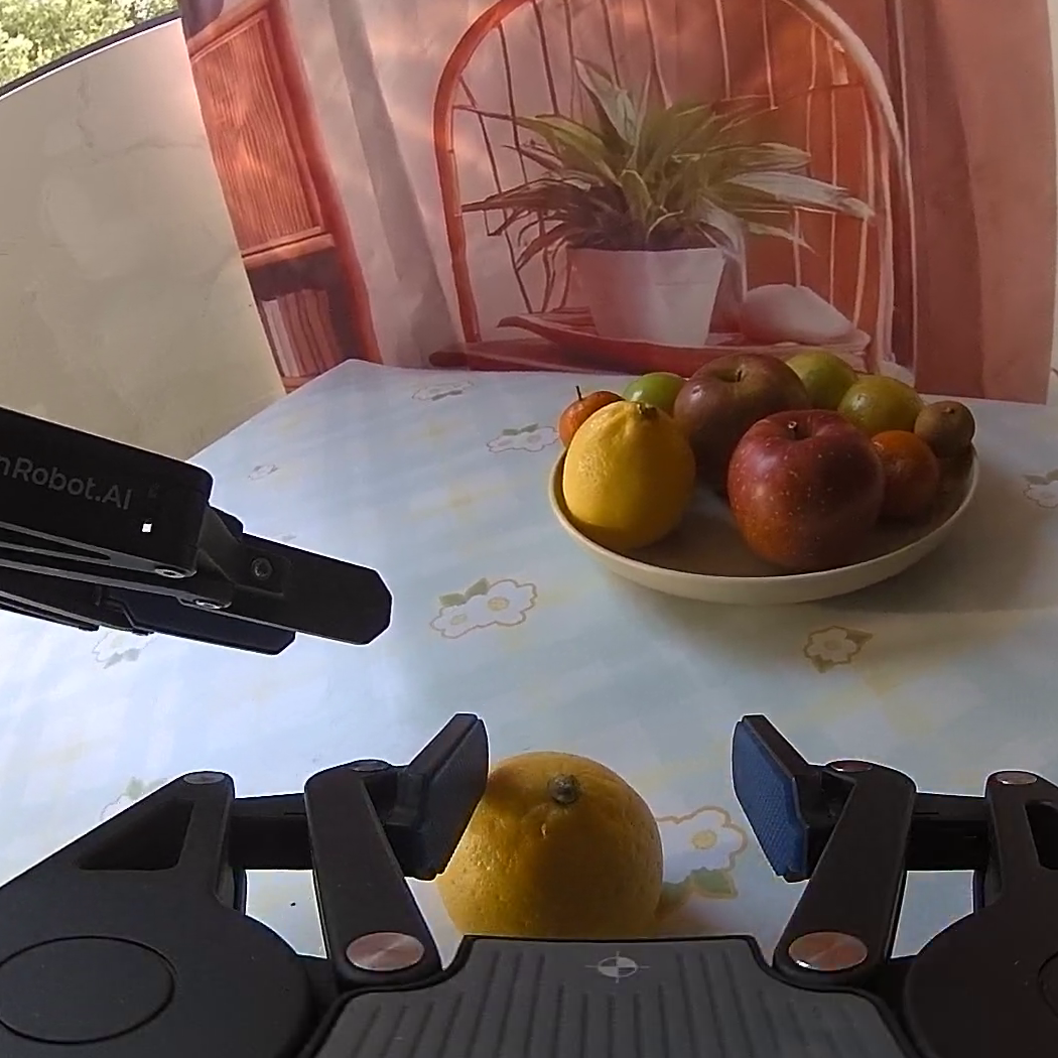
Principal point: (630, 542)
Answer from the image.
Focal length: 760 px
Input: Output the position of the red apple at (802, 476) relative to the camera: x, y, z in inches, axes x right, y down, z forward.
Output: 2.7, -1.1, 10.2
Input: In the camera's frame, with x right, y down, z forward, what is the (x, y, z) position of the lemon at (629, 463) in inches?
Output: 0.3, -1.4, 11.5
